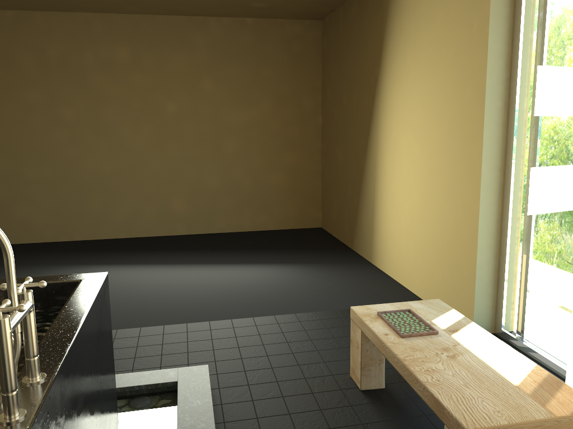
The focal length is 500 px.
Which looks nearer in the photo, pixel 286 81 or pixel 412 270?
pixel 412 270

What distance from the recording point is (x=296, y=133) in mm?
6394

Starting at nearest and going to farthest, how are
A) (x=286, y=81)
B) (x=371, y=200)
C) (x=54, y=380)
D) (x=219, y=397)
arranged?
(x=54, y=380) → (x=219, y=397) → (x=371, y=200) → (x=286, y=81)

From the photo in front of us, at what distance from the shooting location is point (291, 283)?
4320mm

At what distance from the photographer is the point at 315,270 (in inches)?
185

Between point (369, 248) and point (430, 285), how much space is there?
1261mm

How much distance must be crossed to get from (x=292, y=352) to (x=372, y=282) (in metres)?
1.51

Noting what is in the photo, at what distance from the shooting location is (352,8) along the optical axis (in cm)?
512

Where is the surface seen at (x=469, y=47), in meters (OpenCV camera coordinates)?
(1.15, -1.00, 3.11)

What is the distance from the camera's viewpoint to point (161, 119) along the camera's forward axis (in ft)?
19.8

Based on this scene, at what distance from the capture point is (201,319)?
354 cm

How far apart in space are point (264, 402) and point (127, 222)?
4184mm

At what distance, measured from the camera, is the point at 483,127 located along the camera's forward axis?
9.86 feet

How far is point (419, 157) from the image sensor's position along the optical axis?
383 cm

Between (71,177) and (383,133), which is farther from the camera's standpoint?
(71,177)

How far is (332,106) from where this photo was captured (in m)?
5.97

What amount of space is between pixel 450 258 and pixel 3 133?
16.6 feet

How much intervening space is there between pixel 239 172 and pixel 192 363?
370 cm

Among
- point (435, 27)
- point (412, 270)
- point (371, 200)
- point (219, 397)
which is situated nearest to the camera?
point (219, 397)

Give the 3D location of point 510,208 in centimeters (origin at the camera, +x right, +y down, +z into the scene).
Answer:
(137, 1, 305)

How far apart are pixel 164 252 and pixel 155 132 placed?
1.55 metres

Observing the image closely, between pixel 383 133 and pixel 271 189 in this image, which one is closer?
pixel 383 133

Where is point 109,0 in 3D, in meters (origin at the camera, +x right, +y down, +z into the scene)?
(-1.84, -2.15, 5.16)
